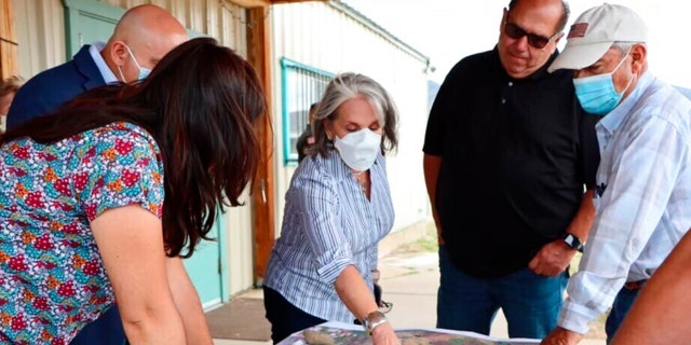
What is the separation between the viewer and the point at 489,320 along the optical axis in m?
2.32

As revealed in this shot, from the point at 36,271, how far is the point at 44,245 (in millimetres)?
49

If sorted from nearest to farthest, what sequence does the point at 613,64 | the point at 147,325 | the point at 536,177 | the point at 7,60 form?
1. the point at 147,325
2. the point at 613,64
3. the point at 536,177
4. the point at 7,60

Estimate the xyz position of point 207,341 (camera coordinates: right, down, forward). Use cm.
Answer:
(-32, 40, 148)

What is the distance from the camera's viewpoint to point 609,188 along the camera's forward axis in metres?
1.47

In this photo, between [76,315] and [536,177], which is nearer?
[76,315]

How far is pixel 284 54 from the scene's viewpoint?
5.89 m

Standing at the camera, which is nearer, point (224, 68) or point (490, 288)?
point (224, 68)

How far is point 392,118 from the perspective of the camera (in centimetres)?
213

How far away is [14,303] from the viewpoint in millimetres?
1130

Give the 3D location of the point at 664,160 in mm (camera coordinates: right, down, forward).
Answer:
(718, -28, 1421)

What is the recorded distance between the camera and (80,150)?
1030 mm

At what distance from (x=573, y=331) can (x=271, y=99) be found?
441 centimetres

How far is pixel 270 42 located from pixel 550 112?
12.2 ft

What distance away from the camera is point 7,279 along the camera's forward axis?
112 cm

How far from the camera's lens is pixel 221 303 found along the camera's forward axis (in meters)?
5.12

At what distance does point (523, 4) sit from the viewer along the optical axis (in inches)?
85.4

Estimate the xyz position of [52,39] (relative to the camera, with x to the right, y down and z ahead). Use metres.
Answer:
(-1.51, -0.69, 3.26)

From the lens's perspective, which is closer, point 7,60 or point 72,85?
point 72,85

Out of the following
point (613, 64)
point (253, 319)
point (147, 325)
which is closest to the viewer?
point (147, 325)

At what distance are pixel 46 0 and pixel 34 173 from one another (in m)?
2.54

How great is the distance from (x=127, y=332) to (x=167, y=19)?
4.56ft

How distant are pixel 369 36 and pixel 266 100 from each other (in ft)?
24.9
